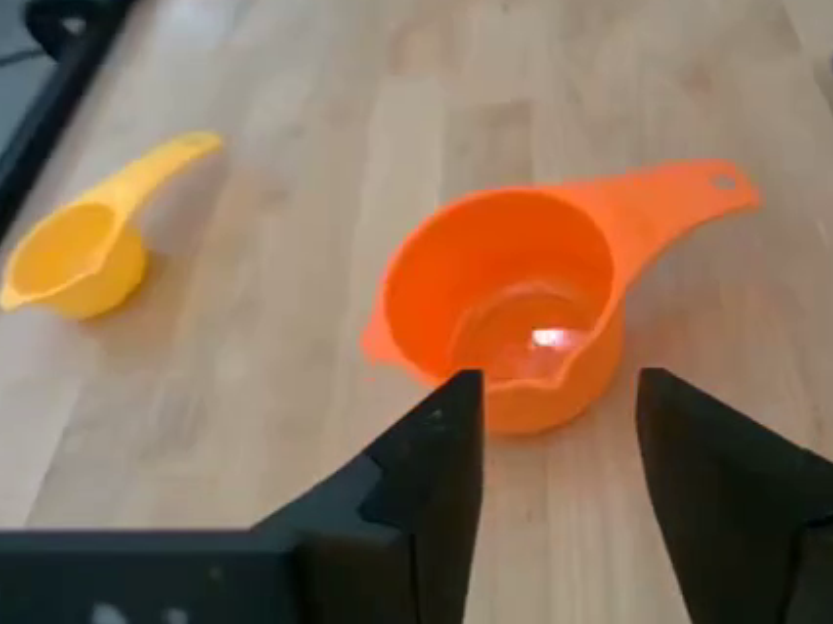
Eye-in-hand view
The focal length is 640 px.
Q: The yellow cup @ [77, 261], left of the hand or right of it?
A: Left.
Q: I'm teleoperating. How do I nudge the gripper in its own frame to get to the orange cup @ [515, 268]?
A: Left by 0.7 cm / down by 2.2 cm / forward by 15.2 cm.
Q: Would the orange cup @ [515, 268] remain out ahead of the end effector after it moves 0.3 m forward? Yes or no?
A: No.
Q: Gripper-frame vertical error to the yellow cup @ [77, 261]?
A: Down by 4.3 cm.
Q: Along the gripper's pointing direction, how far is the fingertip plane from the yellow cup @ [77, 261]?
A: 23.1 cm.
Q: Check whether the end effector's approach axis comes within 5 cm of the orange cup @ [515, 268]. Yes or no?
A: Yes.
